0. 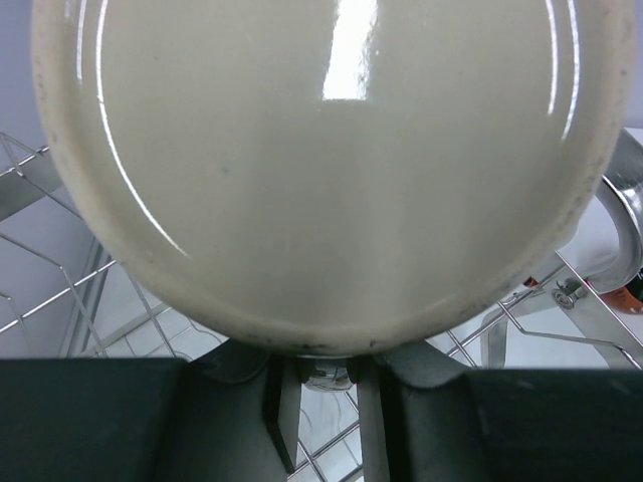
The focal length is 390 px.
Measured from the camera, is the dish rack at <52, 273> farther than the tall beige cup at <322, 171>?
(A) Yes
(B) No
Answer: (A)
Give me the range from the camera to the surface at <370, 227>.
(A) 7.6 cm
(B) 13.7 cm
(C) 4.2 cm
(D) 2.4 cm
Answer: (A)
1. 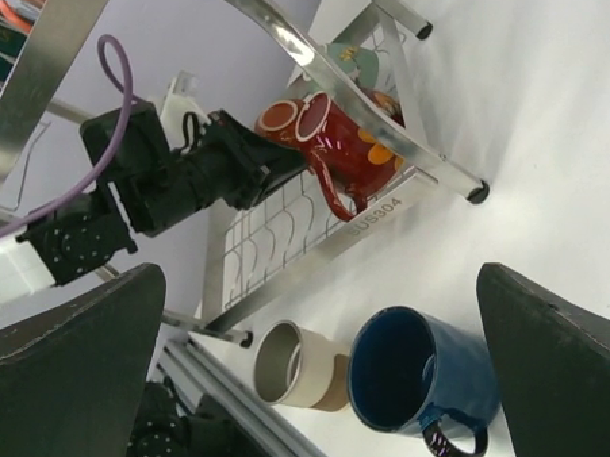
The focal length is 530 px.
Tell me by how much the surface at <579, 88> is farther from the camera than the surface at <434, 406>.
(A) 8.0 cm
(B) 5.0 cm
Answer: (A)
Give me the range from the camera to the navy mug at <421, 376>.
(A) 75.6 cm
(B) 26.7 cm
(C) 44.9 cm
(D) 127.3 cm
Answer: (C)
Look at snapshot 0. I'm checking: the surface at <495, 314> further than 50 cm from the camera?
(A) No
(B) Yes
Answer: (A)
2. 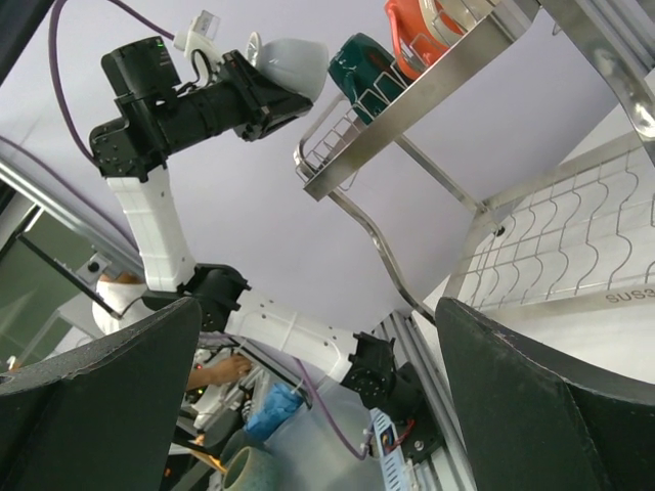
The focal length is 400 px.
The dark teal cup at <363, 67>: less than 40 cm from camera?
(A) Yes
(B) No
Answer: (B)
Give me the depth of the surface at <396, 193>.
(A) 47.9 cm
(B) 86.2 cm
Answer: (B)
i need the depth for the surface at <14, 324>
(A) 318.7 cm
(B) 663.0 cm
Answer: (A)
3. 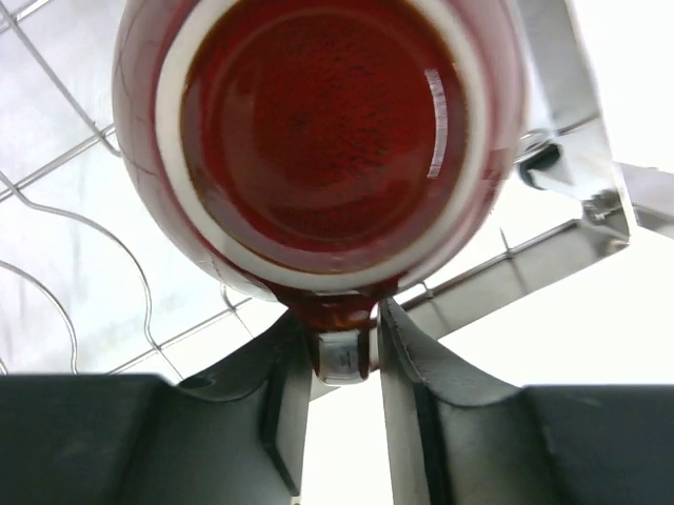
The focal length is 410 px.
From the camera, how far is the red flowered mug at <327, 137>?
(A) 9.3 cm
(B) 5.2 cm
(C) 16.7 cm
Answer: (A)
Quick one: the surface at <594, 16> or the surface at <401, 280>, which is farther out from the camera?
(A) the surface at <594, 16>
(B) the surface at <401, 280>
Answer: (A)
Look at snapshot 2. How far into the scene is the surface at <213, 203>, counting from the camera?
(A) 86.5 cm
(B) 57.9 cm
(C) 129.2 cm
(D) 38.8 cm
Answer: (A)
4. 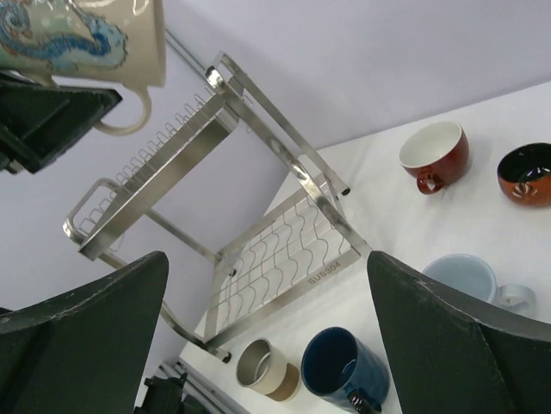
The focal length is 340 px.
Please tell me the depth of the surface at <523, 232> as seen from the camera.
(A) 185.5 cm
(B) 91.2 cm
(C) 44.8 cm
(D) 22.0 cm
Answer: (C)
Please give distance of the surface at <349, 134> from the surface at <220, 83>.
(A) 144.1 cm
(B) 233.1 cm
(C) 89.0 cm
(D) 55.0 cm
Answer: (D)
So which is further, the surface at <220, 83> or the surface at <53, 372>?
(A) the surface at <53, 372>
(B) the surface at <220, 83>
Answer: (B)
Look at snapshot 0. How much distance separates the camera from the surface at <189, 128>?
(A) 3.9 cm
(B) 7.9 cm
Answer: (B)
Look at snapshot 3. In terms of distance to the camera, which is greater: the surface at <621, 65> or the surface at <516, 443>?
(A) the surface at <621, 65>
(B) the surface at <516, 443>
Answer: (A)
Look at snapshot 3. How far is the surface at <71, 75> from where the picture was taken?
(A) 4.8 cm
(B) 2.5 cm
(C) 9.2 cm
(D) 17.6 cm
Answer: (D)
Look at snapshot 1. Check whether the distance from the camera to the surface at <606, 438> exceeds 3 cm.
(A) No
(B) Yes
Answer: (B)
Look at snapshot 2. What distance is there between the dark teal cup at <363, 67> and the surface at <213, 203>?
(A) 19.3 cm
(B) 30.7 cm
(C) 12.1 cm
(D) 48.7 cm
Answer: (D)
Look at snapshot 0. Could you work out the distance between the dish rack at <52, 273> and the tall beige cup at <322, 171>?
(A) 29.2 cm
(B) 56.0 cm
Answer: (B)
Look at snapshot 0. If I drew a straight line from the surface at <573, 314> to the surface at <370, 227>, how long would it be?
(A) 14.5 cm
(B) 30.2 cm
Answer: (A)
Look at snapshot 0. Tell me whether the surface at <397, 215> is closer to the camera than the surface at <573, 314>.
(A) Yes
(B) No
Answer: (A)
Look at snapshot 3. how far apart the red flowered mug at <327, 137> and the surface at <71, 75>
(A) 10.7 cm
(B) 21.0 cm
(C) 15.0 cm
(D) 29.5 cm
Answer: (C)
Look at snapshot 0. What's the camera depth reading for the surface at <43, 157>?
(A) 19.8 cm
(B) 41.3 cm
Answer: (A)
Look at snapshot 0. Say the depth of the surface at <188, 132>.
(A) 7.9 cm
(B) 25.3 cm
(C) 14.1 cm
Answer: (A)
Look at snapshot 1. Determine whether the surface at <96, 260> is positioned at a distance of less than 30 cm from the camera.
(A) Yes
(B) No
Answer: (B)
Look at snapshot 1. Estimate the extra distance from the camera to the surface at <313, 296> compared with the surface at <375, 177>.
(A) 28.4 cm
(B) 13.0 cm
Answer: (B)
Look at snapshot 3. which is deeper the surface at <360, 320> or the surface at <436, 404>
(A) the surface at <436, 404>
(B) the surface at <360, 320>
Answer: (B)
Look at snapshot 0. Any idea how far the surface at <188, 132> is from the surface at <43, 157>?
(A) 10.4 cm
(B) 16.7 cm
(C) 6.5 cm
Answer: (B)
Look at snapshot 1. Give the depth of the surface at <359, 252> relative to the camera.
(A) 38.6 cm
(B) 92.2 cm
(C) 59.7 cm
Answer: (C)
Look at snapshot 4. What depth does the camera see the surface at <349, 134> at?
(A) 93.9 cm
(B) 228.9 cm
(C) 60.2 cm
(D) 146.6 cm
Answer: (A)
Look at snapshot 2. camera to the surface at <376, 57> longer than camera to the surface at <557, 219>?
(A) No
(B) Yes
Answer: (A)
